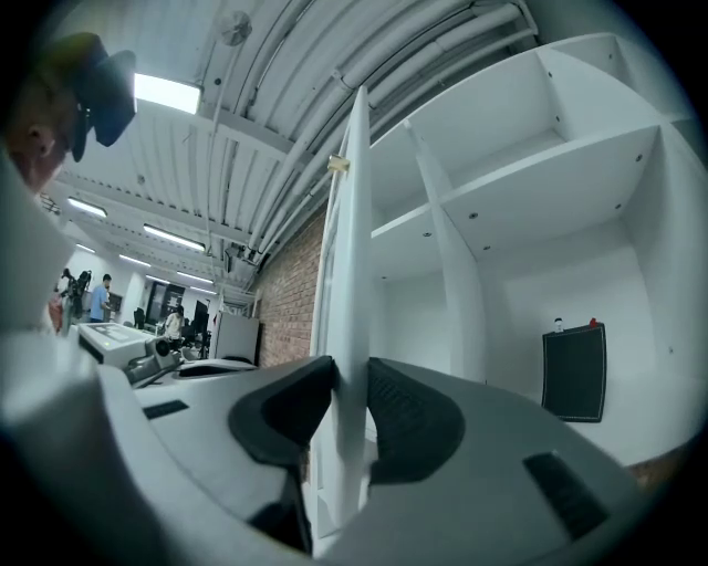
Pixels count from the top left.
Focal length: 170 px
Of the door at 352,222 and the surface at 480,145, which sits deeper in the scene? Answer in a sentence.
Of the door at 352,222 and the surface at 480,145, the one with the larger depth is the surface at 480,145.
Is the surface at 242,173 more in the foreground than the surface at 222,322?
Yes
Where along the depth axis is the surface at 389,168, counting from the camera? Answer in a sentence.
The camera sees the surface at 389,168 at a depth of 0.46 m.
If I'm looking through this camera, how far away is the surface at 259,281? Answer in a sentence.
Along the camera's viewing axis, the surface at 259,281 is 3.14 m out.
